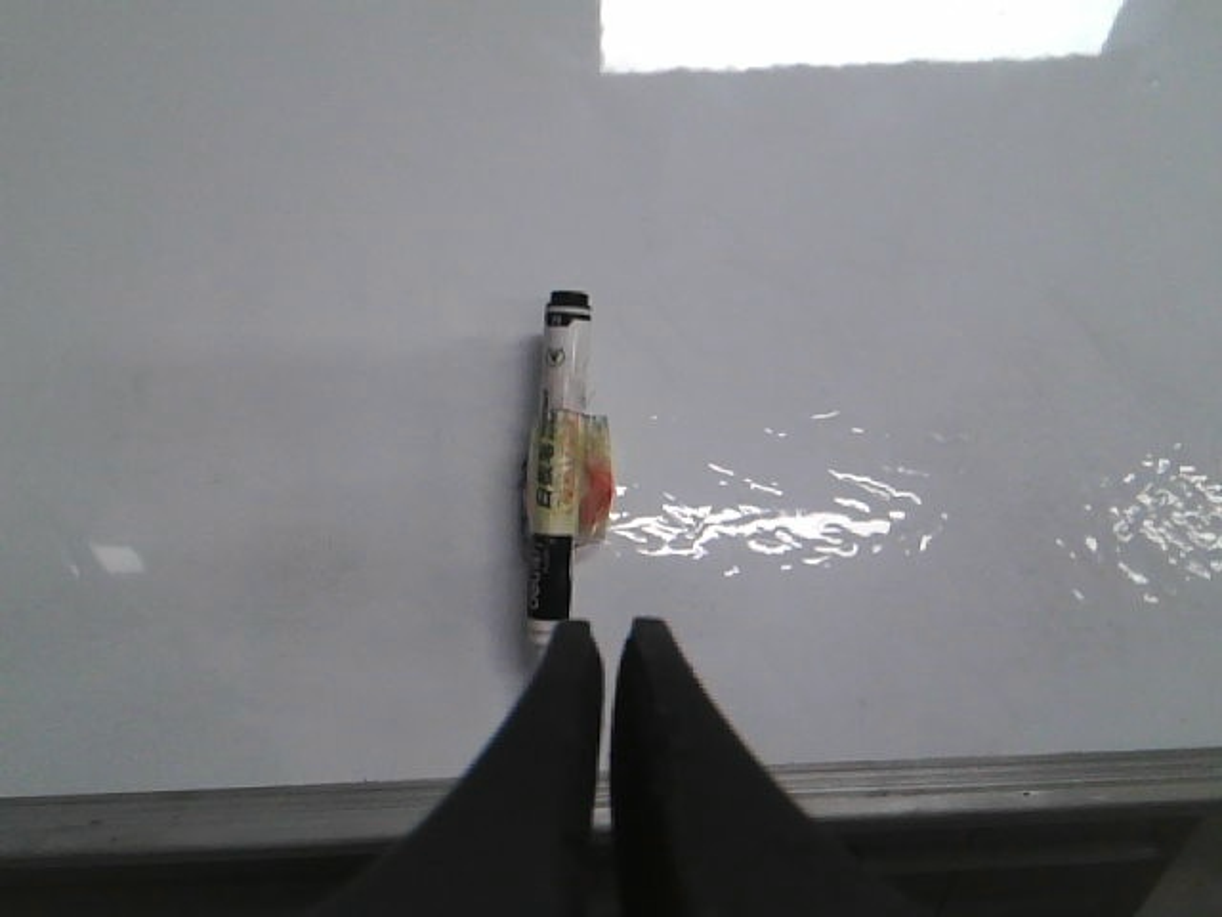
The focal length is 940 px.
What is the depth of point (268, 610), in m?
0.316
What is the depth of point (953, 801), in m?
0.326
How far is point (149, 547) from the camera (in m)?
0.314
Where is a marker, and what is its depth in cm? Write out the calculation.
Position in the image: (554, 476)
Opposite edges: (543, 643), (566, 290)
Apparent size = sqrt((566 - 543)^2 + (643 - 290)^2) = 354 px
Real size: about 11.3 cm
Depth = focal length * real size / apparent size = 940 * 11.3 / 354 = 30.0 cm
